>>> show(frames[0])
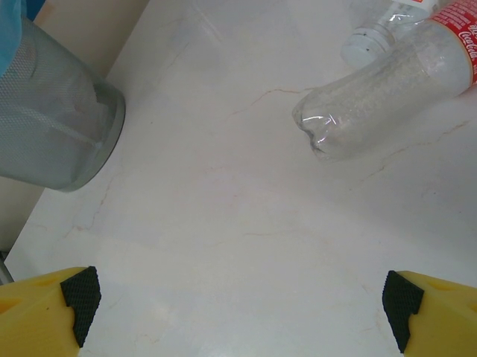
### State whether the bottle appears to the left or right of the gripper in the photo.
right

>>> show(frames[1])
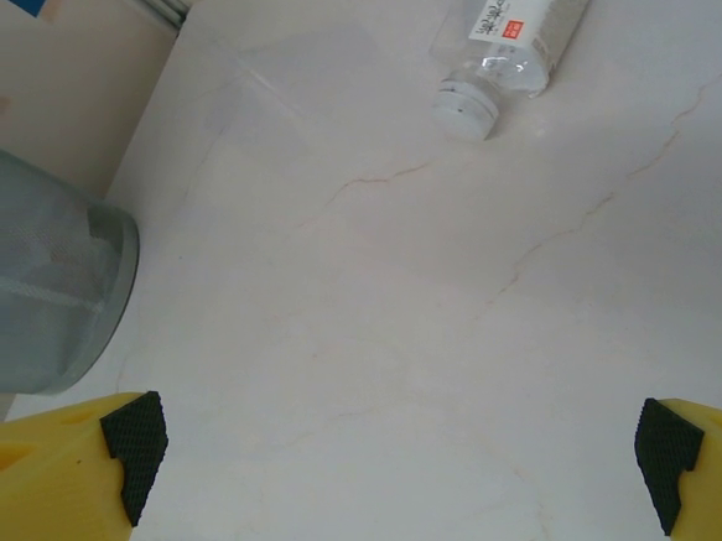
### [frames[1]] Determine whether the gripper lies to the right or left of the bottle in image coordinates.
left

